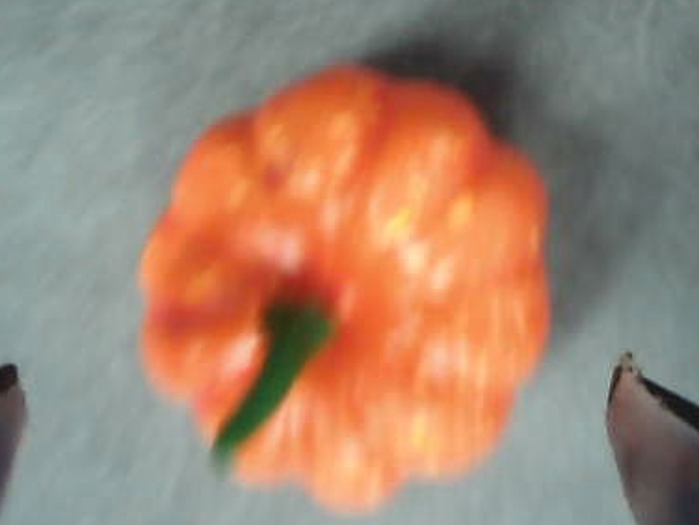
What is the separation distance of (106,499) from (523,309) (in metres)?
0.129

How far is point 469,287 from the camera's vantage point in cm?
14.9

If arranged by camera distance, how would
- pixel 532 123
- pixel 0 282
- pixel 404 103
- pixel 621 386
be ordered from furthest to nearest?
pixel 0 282 → pixel 532 123 → pixel 404 103 → pixel 621 386

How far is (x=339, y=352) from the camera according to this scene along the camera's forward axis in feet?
0.501

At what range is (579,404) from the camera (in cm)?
20.4

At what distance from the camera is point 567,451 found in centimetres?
20.7

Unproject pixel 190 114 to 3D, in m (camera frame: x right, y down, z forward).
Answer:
(-0.038, -0.036, 0.200)

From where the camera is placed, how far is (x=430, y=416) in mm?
151

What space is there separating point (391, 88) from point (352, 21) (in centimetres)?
4.1

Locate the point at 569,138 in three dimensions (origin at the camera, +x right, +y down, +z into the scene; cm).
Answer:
(5.0, -2.8, 19.2)

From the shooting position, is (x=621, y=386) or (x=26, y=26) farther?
(x=26, y=26)

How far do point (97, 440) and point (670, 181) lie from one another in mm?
154

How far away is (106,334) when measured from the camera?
21.3 centimetres

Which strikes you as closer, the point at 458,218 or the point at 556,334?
the point at 458,218

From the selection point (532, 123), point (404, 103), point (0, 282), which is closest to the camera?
point (404, 103)

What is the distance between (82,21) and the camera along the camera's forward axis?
0.198 metres

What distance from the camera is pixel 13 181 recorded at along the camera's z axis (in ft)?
0.680

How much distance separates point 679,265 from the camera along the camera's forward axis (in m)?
0.195

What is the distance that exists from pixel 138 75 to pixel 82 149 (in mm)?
23

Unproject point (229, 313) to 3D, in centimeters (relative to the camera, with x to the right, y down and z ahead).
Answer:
(-2.2, 0.9, 15.2)

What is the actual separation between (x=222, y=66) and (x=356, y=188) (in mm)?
67

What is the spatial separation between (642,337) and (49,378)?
0.147 meters

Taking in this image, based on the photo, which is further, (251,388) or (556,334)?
(556,334)
